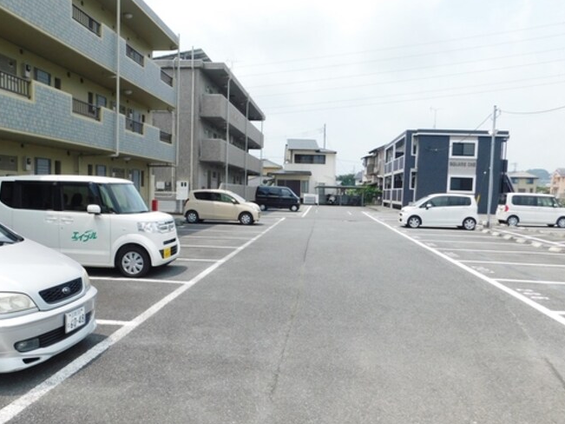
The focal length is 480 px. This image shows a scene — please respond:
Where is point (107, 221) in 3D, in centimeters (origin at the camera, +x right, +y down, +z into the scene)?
(-307, 18, 827)

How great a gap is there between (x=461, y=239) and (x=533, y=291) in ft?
32.1

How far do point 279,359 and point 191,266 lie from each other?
19.0ft

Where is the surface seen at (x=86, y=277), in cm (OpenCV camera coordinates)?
(-198, 66, 474)

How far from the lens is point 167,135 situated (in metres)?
27.3

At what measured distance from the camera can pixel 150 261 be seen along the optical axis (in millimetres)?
8376

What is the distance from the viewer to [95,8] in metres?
17.8

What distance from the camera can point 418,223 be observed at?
22.9m

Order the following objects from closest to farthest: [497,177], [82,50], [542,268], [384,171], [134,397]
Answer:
[134,397]
[542,268]
[82,50]
[497,177]
[384,171]

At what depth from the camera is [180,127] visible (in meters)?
28.1

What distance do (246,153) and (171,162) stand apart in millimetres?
15111

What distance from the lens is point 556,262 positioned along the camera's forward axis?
12.1 metres

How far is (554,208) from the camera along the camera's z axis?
25673 mm

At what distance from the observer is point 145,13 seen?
1882 centimetres

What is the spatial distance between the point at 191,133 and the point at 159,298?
71.4 feet

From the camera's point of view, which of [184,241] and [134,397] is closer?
[134,397]

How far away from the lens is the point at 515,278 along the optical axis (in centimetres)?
957

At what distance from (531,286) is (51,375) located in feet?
26.5

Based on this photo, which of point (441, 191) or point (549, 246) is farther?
point (441, 191)

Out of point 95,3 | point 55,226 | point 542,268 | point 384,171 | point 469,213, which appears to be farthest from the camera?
point 384,171

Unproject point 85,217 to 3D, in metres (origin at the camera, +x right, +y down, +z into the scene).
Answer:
(-3.46, 0.10, 8.31)

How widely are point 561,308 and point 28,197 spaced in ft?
29.2
